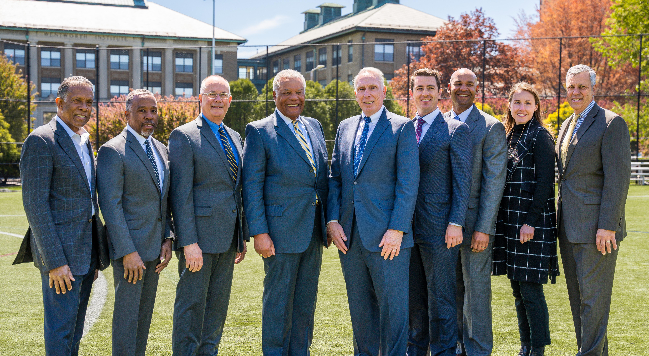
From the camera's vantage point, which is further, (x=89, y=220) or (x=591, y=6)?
(x=591, y=6)

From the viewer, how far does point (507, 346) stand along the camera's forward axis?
13.2ft

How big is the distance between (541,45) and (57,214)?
33007mm

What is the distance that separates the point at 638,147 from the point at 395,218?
808 inches

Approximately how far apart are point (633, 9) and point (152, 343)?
22.2 meters

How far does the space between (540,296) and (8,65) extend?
2801 cm

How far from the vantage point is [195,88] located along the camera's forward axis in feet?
123

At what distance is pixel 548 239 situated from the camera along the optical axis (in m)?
3.71

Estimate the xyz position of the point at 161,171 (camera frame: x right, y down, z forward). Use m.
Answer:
(-1.05, -0.04, 3.37)

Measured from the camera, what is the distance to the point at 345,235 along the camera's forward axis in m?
3.49

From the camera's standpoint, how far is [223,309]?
360 centimetres

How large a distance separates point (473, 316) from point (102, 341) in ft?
9.35

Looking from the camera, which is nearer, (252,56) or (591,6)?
(591,6)

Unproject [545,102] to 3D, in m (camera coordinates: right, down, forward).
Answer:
(10.03, -3.45, 23.70)

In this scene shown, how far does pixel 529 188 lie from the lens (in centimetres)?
370

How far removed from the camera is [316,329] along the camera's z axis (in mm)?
4465

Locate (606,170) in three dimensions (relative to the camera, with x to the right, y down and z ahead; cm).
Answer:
(187, -5, 346)

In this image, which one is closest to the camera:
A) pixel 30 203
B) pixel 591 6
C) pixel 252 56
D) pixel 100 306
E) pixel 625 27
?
pixel 30 203

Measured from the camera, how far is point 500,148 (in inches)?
143

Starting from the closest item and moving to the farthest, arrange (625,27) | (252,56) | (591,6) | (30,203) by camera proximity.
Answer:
(30,203) < (625,27) < (591,6) < (252,56)

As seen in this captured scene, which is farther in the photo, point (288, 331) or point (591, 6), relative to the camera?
point (591, 6)

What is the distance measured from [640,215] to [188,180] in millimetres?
10693

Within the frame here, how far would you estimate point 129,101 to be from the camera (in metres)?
3.31
